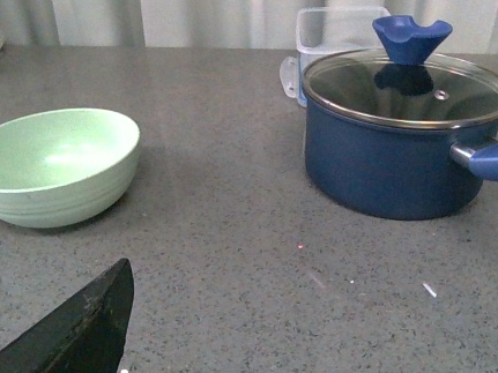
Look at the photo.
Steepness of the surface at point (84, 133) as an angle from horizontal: 70°
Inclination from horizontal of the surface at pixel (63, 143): 65°
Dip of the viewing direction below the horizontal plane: 33°
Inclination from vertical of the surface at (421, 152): 4°
